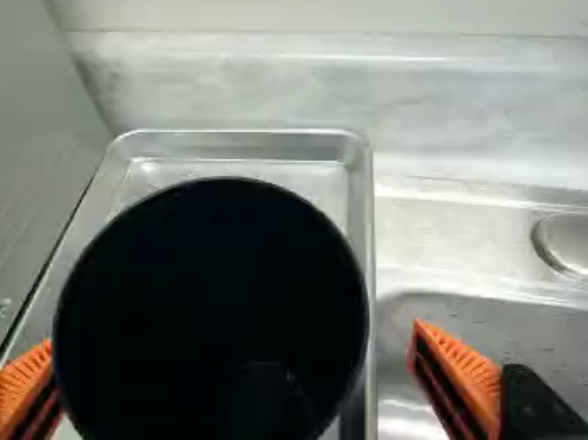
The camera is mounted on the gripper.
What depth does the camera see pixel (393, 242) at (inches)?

It's about 12.7in away.

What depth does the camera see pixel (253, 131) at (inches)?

It's about 14.2in away.

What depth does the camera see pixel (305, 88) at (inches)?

It's about 13.2in away.

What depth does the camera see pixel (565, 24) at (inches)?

It's about 12.0in away.

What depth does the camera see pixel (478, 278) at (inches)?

It's about 12.0in away.

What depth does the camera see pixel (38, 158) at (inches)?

It's about 10.5in away.

